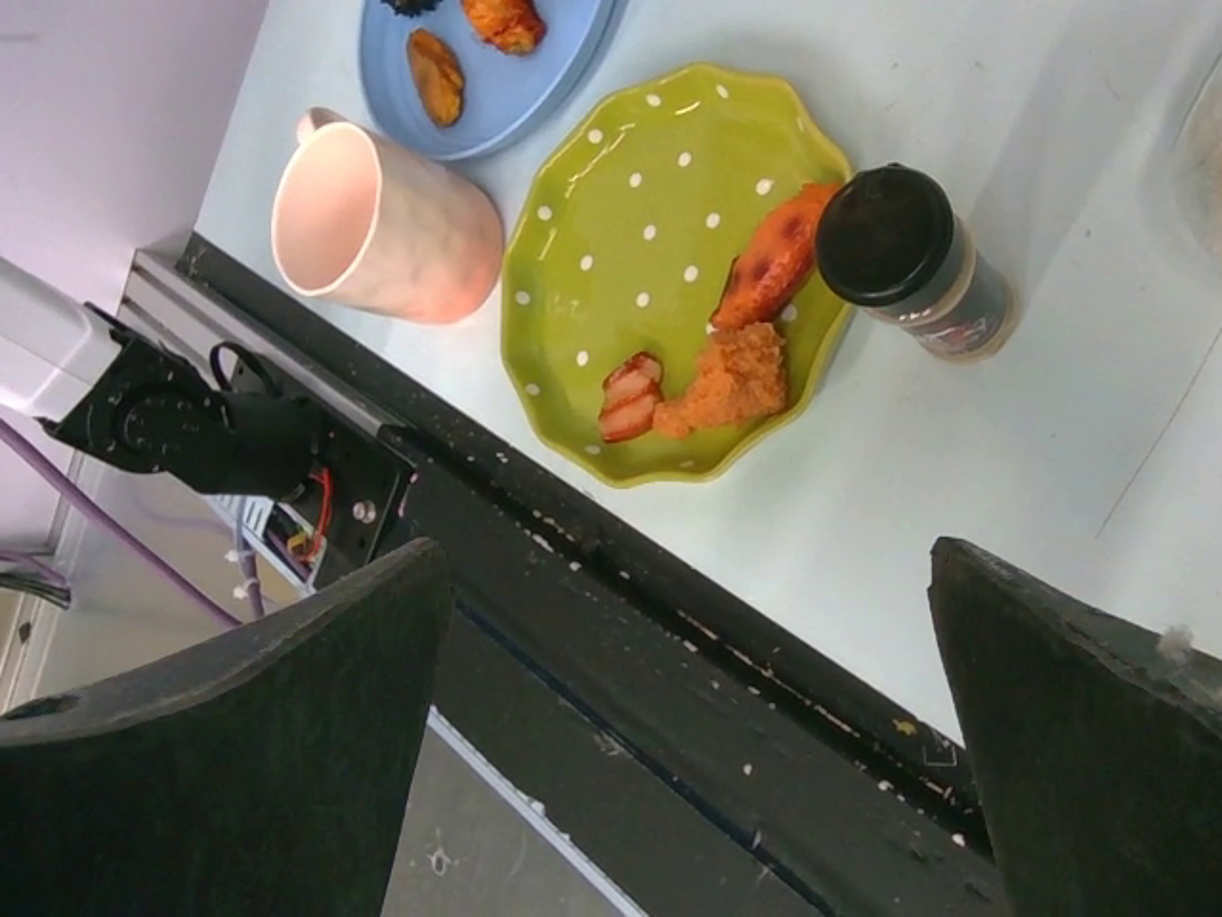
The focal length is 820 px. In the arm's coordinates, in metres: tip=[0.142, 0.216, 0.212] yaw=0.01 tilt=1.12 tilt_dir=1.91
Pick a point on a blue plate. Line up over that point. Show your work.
Blue plate: at (520, 86)
Going straight down, the gripper lands at: (976, 565)
Offset right in the image ≈ -0.229 m
Offset up in the image ≈ 0.264 m
Image right, in the arm's axes = (cos(yaw), sin(yaw)) = (cos(0.01), sin(0.01)) = (1.000, 0.010)
Image up, in the arm's axes = (-sin(yaw), cos(yaw)) = (-0.010, 1.000)
Move = offset right · image right + offset up · image up = -0.229 · (1.000, 0.010) + 0.264 · (-0.010, 1.000) = (-0.232, 0.262) m
Goal = tip + move = (0.142, 0.216) + (-0.232, 0.262) = (-0.090, 0.478) m
Length of the move = √((-0.232)² + 0.262²) = 0.350 m
Lined up to begin with (within 0.02 m)? 0.350 ≥ 0.02, so no
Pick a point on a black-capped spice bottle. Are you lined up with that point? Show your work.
Black-capped spice bottle: at (902, 266)
Going straight down, the gripper lands at: (976, 565)
Offset right in the image ≈ 0.011 m, after correcting for the viewing angle (in raw pixels, the point is left of the landing spot)
Offset up in the image ≈ 0.082 m
Image right, in the arm's axes = (cos(yaw), sin(yaw)) = (cos(0.01), sin(0.01)) = (1.000, 0.010)
Image up, in the arm's axes = (-sin(yaw), cos(yaw)) = (-0.010, 1.000)
Move = offset right · image right + offset up · image up = 0.011 · (1.000, 0.010) + 0.082 · (-0.010, 1.000) = (0.010, 0.082) m
Goal = tip + move = (0.142, 0.216) + (0.010, 0.082) = (0.152, 0.298) m
Length of the move = √(0.010² + 0.082²) = 0.083 m
Lined up (within 0.02 m)? 0.083 ≥ 0.02, so no
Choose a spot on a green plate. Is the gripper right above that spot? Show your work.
Green plate: at (699, 144)
Going straight down, the gripper lands at: (976, 565)
Offset right in the image ≈ -0.114 m
Offset up in the image ≈ 0.196 m
Image right, in the arm's axes = (cos(yaw), sin(yaw)) = (cos(0.01), sin(0.01)) = (1.000, 0.010)
Image up, in the arm's axes = (-sin(yaw), cos(yaw)) = (-0.010, 1.000)
Move = offset right · image right + offset up · image up = -0.114 · (1.000, 0.010) + 0.196 · (-0.010, 1.000) = (-0.116, 0.195) m
Goal = tip + move = (0.142, 0.216) + (-0.116, 0.195) = (0.026, 0.411) m
Length of the move = √((-0.116)² + 0.195²) = 0.227 m
Lined up (within 0.02 m)? 0.227 ≥ 0.02, so no
